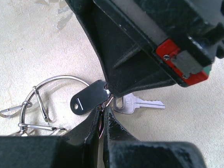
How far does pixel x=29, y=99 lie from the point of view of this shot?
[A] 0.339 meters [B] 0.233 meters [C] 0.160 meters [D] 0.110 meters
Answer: C
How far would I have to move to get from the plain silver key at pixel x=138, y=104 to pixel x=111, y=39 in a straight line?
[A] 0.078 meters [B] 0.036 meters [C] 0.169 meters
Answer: A
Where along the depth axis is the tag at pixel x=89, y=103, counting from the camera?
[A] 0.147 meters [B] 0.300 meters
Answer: A
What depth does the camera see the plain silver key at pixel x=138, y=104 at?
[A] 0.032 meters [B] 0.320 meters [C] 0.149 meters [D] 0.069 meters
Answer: C
